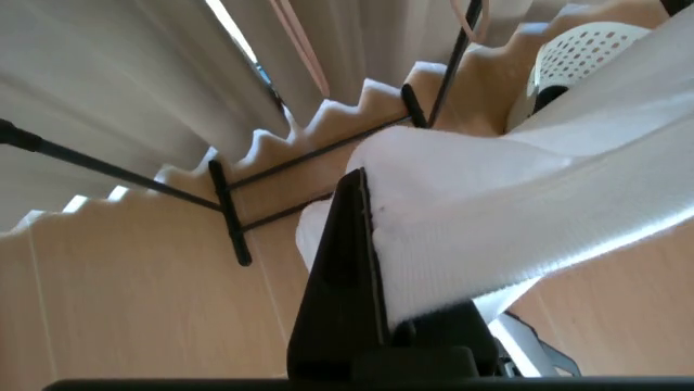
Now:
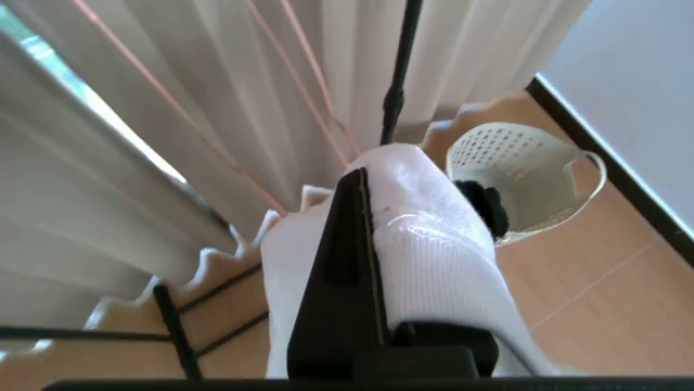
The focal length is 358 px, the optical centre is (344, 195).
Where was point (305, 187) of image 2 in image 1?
[366, 81]
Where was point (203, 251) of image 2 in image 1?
[256, 131]
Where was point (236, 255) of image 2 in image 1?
[288, 141]
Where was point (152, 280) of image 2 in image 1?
[209, 152]
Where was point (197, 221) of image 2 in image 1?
[254, 93]
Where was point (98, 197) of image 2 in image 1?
[158, 46]
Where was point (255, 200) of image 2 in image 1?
[313, 84]
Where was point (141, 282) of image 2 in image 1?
[198, 151]
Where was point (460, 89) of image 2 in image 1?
out of view
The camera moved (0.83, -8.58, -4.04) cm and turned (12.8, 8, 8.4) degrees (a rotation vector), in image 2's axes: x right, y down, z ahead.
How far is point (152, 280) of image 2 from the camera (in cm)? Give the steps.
In image 1: (209, 152)
Lens distortion: small
With the camera's turn undone = (209, 152) rotated by (-12.8, -8, -8.4) degrees = (148, 258)
Parallax in y = 258 - 280 = -22 px
Pixels from centre = 258 - 195 = 63 px
Depth = (focal length · move down - pixels from centre · move ahead) / parallax = (358 · (-8.58) - 63 · (-4.04)) / (-22) = (-3071.64 - (-254.52)) / (-22) = -2817.12 / (-22) = 128.1 cm
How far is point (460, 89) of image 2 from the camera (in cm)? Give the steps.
In image 1: out of view, so can't triangulate
Depth ≈ 133.3 cm
